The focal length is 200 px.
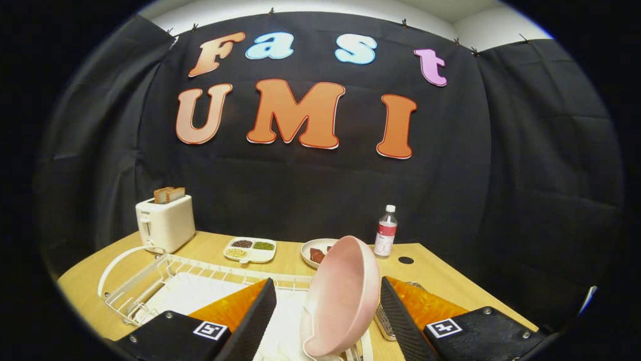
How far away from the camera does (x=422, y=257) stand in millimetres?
593

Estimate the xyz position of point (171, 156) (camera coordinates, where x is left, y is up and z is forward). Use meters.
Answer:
(0.645, 0.136, 0.712)

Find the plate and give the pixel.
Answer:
[342,295]

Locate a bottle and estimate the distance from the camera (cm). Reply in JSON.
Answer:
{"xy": [385, 232], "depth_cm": 57.7}

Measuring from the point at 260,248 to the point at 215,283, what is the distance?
237 millimetres

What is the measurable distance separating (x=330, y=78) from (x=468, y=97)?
67.6cm

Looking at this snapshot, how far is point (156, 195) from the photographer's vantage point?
458mm

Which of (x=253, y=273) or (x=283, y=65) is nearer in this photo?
(x=253, y=273)

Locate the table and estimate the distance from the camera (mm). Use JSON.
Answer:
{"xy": [446, 276], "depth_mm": 434}

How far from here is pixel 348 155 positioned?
735 millimetres

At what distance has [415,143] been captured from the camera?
2.439 feet

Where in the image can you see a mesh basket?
(385, 321)

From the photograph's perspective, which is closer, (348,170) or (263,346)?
(263,346)

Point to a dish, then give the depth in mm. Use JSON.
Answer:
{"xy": [315, 250], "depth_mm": 610}

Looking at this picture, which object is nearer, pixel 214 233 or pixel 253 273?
pixel 253 273

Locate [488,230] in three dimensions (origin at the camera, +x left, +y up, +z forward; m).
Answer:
(-0.784, -0.247, 0.685)

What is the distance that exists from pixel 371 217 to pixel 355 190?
5.43 inches

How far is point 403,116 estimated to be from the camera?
73.6cm

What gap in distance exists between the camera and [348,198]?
0.741 meters

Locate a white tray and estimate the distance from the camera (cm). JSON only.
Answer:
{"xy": [250, 249], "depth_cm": 55.6}

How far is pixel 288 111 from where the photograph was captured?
719 millimetres

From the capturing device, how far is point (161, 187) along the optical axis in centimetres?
71.9

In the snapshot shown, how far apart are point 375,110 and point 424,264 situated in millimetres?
653
